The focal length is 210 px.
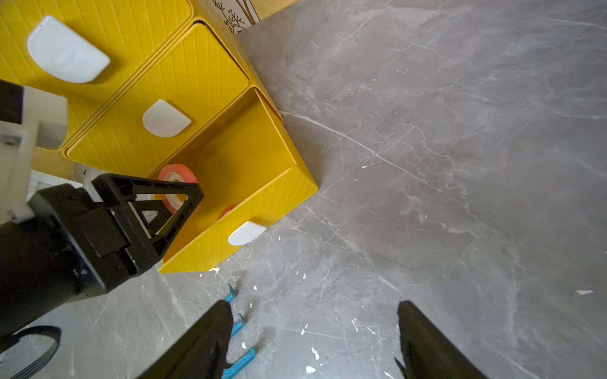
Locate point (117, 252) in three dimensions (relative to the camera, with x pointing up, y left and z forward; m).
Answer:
(-0.037, 0.125, 0.138)

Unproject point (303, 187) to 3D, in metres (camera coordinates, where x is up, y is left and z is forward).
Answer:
(0.003, 0.006, 0.233)

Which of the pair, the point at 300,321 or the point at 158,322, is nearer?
the point at 300,321

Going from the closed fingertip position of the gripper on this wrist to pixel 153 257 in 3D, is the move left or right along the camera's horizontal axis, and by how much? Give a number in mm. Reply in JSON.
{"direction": "left", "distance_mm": 112}

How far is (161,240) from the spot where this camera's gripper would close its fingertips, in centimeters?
13.7

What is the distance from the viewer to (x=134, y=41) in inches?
6.89

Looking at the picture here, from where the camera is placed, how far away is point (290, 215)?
26.1 cm

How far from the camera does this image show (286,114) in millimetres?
315

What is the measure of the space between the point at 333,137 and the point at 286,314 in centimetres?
19.8

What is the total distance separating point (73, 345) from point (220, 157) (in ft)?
1.209

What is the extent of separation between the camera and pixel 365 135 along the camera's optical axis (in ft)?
0.839

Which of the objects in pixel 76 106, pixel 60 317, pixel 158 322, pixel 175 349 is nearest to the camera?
pixel 175 349

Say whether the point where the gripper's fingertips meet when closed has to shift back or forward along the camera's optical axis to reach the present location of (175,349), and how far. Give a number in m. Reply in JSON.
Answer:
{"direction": "back", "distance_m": 0.029}

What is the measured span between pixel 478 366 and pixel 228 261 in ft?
0.858

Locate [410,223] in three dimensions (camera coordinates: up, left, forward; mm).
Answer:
(-29, -98, 208)

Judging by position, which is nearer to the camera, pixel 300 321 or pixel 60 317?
pixel 300 321

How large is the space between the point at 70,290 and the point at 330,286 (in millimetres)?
195

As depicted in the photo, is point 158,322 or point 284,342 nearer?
point 284,342

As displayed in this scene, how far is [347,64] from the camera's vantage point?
301 millimetres

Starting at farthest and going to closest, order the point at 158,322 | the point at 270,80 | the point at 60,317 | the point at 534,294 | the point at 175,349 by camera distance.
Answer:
1. the point at 60,317
2. the point at 270,80
3. the point at 158,322
4. the point at 534,294
5. the point at 175,349

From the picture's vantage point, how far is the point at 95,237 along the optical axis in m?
0.130

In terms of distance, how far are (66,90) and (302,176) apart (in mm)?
210

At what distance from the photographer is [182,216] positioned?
7.52 inches

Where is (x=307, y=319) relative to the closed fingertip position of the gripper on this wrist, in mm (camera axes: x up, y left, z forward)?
(-72, 4, 122)

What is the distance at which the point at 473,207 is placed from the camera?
19.2 centimetres

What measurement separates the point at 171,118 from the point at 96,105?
5.8 centimetres

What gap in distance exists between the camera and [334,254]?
22.7cm
